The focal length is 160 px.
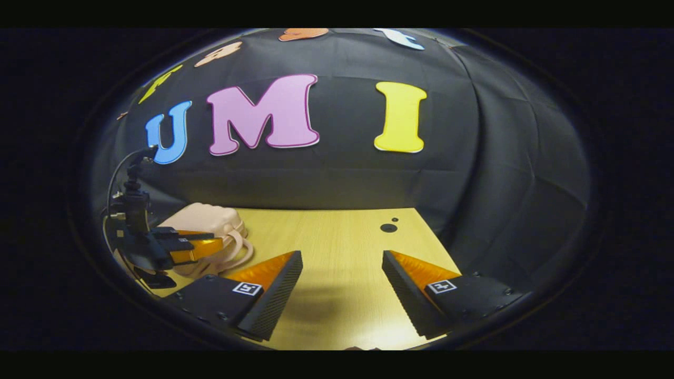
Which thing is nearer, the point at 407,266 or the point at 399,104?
the point at 407,266

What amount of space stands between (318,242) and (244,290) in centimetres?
38.4

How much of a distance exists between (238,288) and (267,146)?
46.4cm

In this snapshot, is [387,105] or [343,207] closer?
[387,105]

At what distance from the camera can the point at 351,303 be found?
0.828 feet

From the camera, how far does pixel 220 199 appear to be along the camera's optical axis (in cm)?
54.3

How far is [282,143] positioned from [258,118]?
124 mm

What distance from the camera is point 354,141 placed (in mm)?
427

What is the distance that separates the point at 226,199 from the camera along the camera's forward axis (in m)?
0.545

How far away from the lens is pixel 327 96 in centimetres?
33.0

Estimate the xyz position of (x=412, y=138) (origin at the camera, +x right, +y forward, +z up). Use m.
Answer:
(0.230, 0.411, 0.222)

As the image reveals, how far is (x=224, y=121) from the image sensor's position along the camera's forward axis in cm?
33.8

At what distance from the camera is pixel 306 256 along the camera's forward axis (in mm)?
389

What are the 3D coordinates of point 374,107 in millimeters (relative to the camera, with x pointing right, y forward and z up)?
(101, 353, 296)

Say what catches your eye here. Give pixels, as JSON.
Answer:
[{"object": "suitcase", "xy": [205, 223]}]

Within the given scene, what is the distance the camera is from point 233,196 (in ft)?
1.760

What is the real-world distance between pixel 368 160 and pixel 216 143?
525 mm

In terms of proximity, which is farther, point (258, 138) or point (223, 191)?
point (223, 191)
